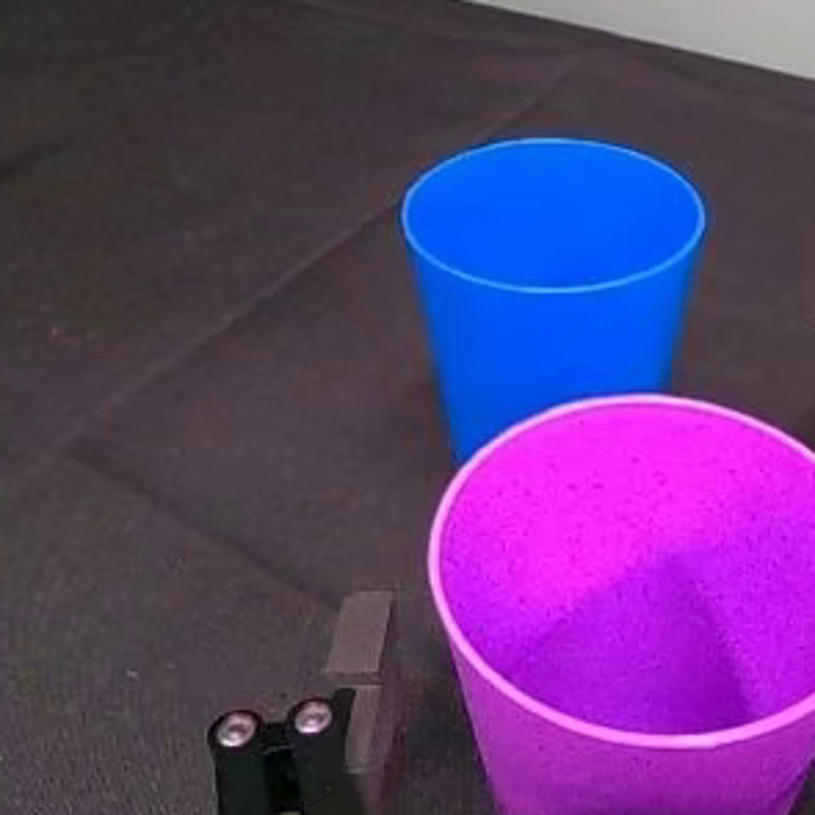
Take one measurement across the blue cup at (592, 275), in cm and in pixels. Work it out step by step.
Actual size ≈ 5.7 cm
Edges: (425, 314), (698, 252)
Size in the image = sqrt((698 - 425)^2 + (314 - 252)^2) = 280 px
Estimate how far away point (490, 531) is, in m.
0.175
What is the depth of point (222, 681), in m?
0.228
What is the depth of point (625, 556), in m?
0.187
